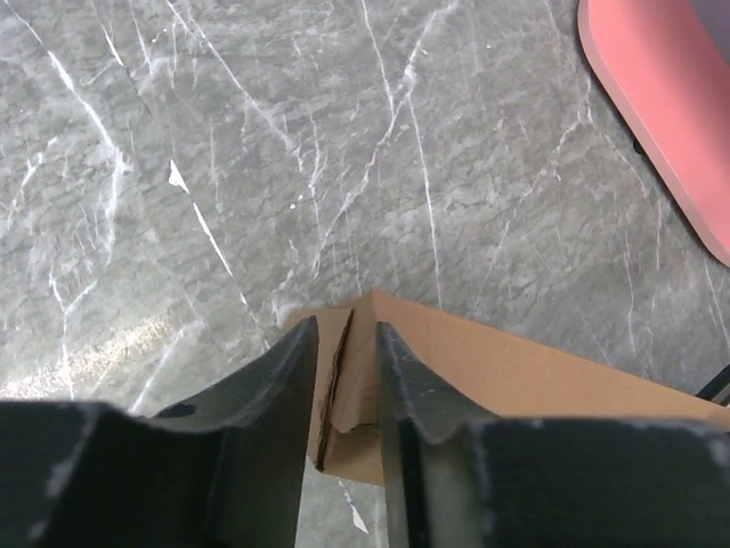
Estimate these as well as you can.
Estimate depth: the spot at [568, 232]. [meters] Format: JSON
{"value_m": 0.454}
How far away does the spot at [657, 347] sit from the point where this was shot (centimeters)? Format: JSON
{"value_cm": 47.2}
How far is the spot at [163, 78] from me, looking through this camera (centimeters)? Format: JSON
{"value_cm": 34.7}
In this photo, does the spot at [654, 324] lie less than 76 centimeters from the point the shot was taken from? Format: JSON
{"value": true}
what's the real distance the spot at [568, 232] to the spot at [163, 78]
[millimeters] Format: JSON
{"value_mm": 397}
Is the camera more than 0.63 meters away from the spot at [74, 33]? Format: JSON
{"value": false}
